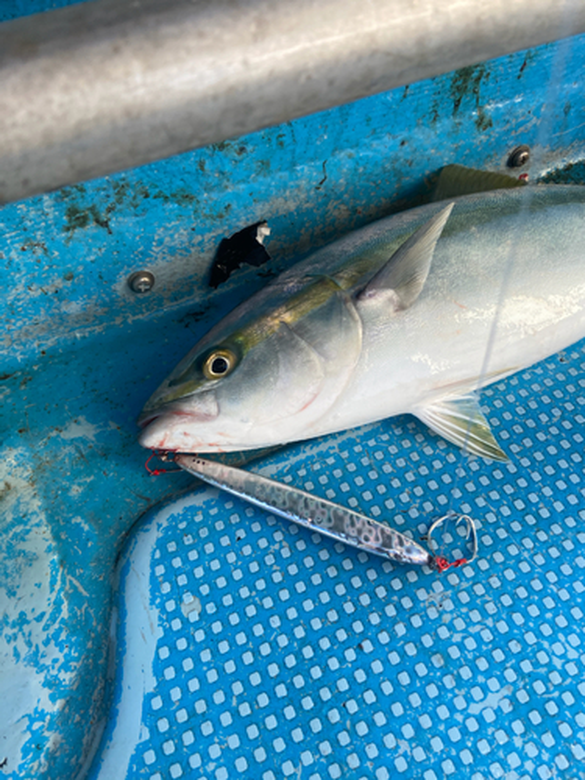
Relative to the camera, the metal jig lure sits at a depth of 49 centimetres.
